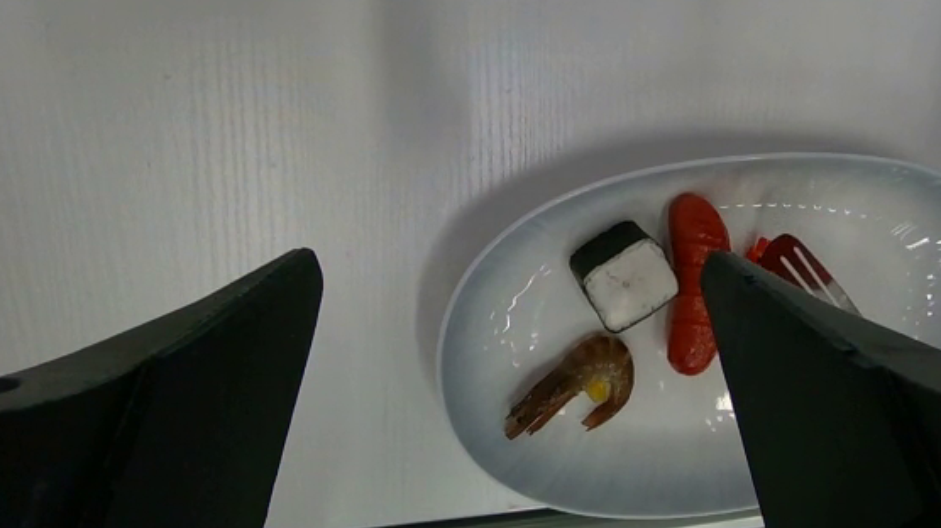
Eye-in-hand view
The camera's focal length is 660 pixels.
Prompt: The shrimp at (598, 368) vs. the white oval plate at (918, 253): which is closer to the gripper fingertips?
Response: shrimp

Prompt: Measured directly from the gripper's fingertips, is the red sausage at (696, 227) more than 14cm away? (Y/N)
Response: Y

